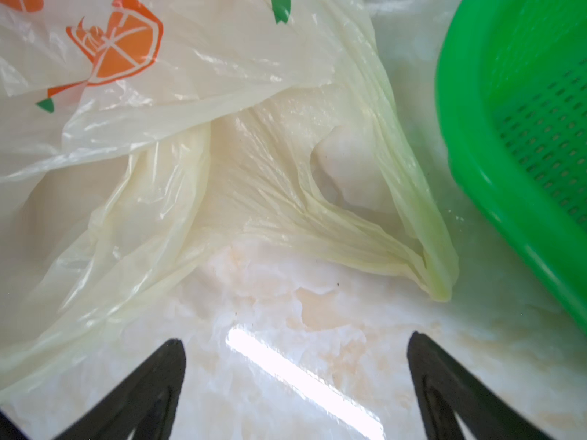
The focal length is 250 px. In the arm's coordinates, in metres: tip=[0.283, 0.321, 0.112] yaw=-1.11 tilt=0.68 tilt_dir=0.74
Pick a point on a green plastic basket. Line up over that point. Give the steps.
Green plastic basket: at (547, 80)
Going straight down, the gripper lands at: (323, 308)
Offset right in the picture ≈ 0.156 m
Offset up in the picture ≈ 0.147 m
Picture right, in the arm's axes = (cos(yaw), sin(yaw)) = (cos(-1.11), sin(-1.11)) = (0.445, -0.896)
Picture up, in the arm's axes = (-sin(yaw), cos(yaw)) = (0.896, 0.445)
Move = offset right × picture right + offset up × picture up = 0.156 × (0.445, -0.896) + 0.147 × (0.896, 0.445) = (0.201, -0.074) m
New position = tip + move = (0.283, 0.321) + (0.201, -0.074) = (0.484, 0.247) m
Length of the move = √(0.201² + (-0.074)²) = 0.214 m
Lined up before moving (within 0.02 m)? 0.214 ≥ 0.02, so no
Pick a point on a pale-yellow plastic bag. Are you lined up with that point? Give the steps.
Pale-yellow plastic bag: at (261, 145)
Going straight down, the gripper lands at: (323, 308)
Offset right in the picture ≈ -0.049 m
Offset up in the picture ≈ 0.119 m
Picture right, in the arm's axes = (cos(yaw), sin(yaw)) = (cos(-1.11), sin(-1.11)) = (0.445, -0.896)
Picture up, in the arm's axes = (-sin(yaw), cos(yaw)) = (0.896, 0.445)
Move = offset right × picture right + offset up × picture up = -0.049 × (0.445, -0.896) + 0.119 × (0.896, 0.445) = (0.085, 0.097) m
New position = tip + move = (0.283, 0.321) + (0.085, 0.097) = (0.368, 0.418) m
Length of the move = √(0.085² + 0.097²) = 0.129 m
Lined up (within 0.02 m)? 0.129 ≥ 0.02, so no
